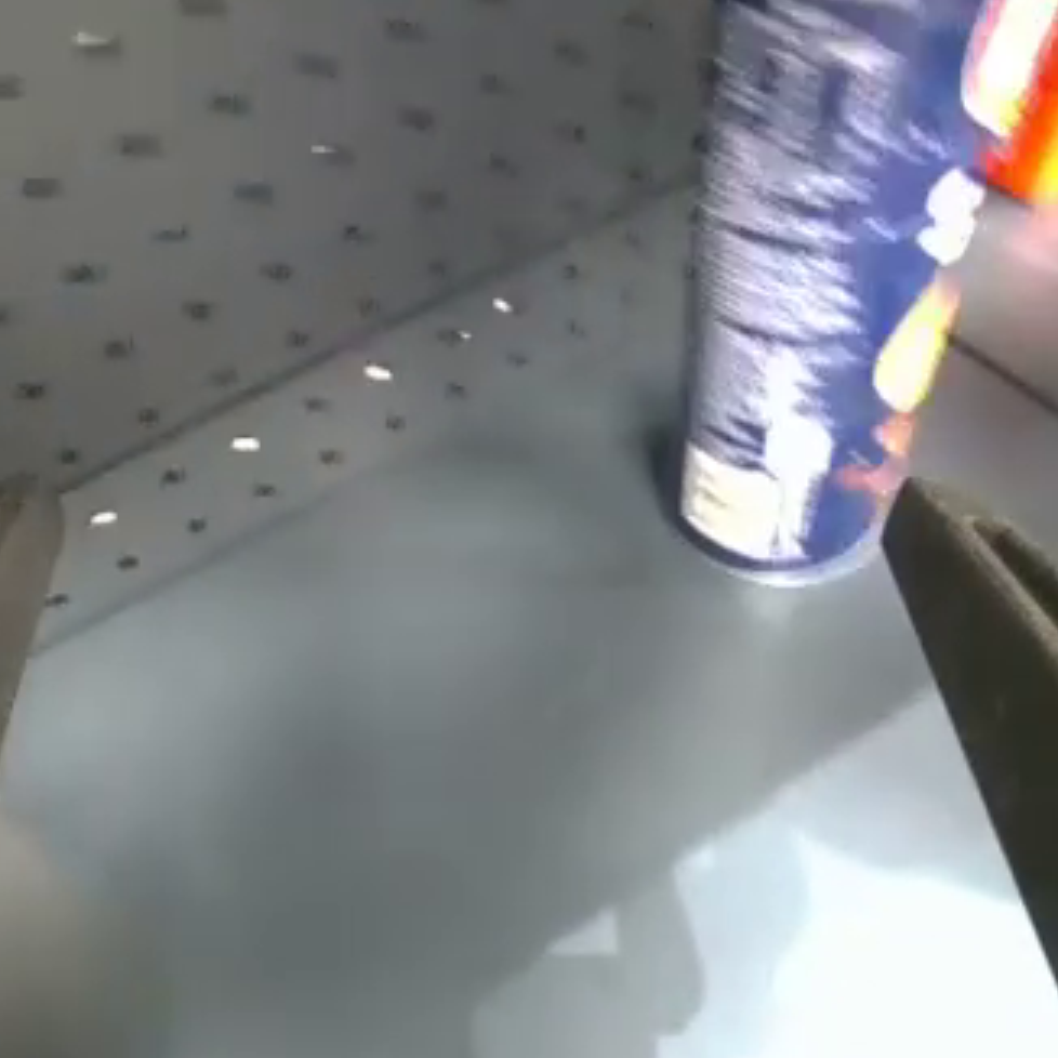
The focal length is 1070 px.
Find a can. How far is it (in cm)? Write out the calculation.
Position in the image: (838, 186)
Opposite edges: (697, 265), (946, 281)
Apparent span = sqrt((946 - 697)^2 + (281 - 265)^2) = 250 px
Real span ≈ 5.3 cm
Depth = focal length * real span / apparent span = 1070 * 5.3 / 250 = 22.7 cm
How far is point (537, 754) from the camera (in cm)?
29.4
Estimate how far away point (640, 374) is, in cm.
37.9
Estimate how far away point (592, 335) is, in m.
0.377
